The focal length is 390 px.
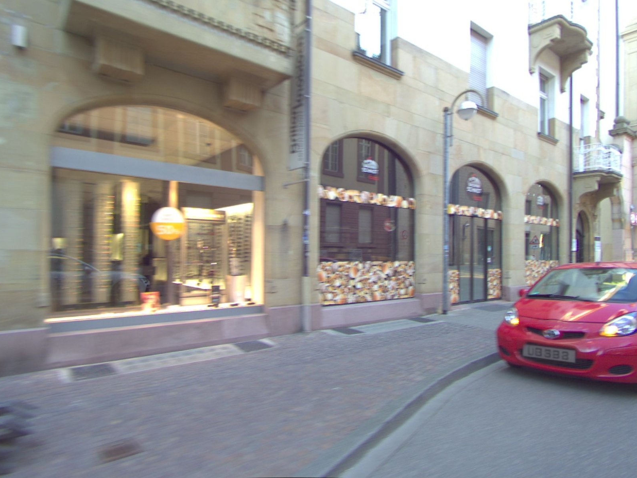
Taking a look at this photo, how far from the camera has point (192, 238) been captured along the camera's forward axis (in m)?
9.94

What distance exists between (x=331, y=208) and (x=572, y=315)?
18.9 meters

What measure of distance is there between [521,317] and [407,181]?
489cm

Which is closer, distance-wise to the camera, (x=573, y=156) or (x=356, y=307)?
(x=356, y=307)

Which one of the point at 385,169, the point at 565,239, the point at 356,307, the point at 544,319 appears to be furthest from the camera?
the point at 565,239

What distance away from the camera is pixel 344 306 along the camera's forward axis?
7.60 meters

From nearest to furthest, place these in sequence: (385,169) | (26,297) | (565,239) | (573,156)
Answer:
(26,297) → (385,169) → (565,239) → (573,156)

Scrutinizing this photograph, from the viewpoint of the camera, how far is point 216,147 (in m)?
8.24

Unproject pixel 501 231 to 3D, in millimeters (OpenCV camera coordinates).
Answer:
(5363, -222, 11842)

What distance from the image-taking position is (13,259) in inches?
167

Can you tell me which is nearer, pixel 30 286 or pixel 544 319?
pixel 30 286

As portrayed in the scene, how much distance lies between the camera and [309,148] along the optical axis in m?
7.06

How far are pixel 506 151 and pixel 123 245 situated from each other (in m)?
10.7

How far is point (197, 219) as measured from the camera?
657 cm

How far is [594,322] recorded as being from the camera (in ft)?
15.3

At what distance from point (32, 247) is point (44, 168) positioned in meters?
1.02

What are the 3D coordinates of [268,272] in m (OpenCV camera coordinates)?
(-0.85, 0.54, 6.50)

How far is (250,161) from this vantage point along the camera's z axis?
7.01m

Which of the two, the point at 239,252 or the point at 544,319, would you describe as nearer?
the point at 544,319

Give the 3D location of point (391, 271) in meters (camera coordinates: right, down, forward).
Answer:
(1.63, 0.70, 8.86)

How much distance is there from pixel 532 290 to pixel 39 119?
669 centimetres

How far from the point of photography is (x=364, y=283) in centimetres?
824

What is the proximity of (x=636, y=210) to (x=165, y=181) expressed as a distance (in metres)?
23.5
